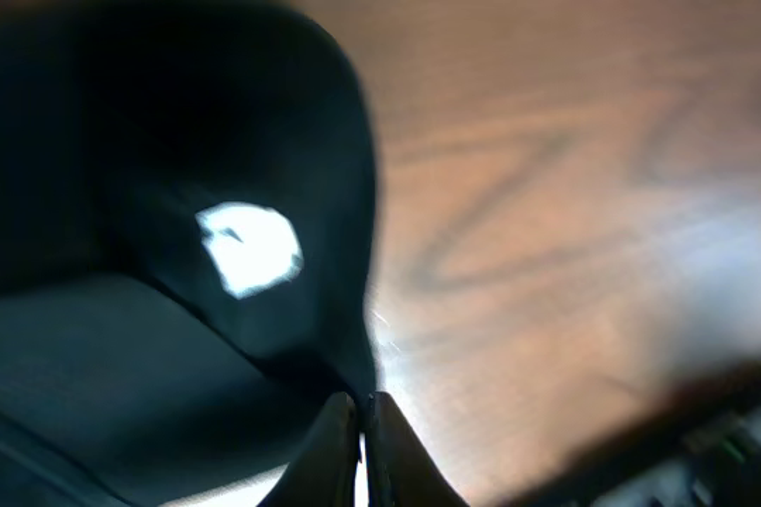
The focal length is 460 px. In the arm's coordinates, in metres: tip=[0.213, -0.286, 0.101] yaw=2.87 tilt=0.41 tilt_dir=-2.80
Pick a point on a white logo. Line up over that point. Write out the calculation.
White logo: at (250, 240)
Spot straight below the gripper: (274, 283)
Error right in the image ≈ -0.009 m
Error up in the image ≈ 0.018 m
Image right, in the arm's axes = (cos(yaw), sin(yaw)) = (cos(2.87), sin(2.87)) = (-0.963, 0.268)
Image up, in the arm's axes = (-sin(yaw), cos(yaw)) = (-0.268, -0.963)
Move = error right × image right + error up × image up = -0.009 × (-0.963, 0.268) + 0.018 × (-0.268, -0.963) = (0.004, -0.020) m
Target = tip + move = (0.213, -0.286) + (0.004, -0.020) = (0.217, -0.306) m
Length of the move = √(0.004² + (-0.020)²) = 0.02040 m
Lined up before the move (within 0.02 m)? 0.02040 ≥ 0.02, so no
